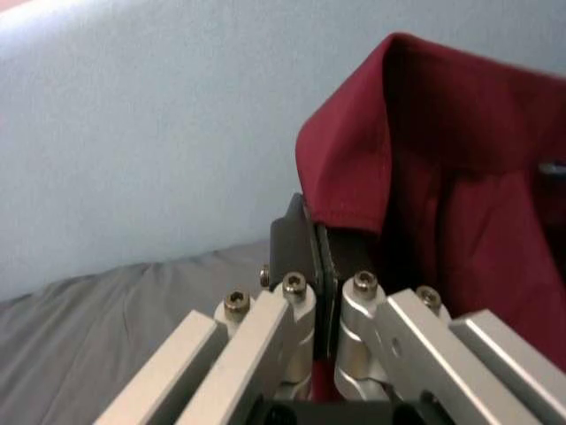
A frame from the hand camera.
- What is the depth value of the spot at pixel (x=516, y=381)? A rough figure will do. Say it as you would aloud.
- six centimetres
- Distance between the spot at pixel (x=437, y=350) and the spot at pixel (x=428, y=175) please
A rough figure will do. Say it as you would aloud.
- eleven centimetres
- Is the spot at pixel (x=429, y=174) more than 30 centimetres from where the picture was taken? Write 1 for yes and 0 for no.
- 0
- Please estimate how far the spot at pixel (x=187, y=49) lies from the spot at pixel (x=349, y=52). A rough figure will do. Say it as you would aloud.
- twenty-five centimetres
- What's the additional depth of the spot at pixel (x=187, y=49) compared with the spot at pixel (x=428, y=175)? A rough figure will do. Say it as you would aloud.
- twenty-eight centimetres
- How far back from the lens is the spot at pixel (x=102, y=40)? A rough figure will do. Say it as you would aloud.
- forty-three centimetres
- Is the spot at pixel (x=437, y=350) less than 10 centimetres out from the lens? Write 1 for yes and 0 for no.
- 1
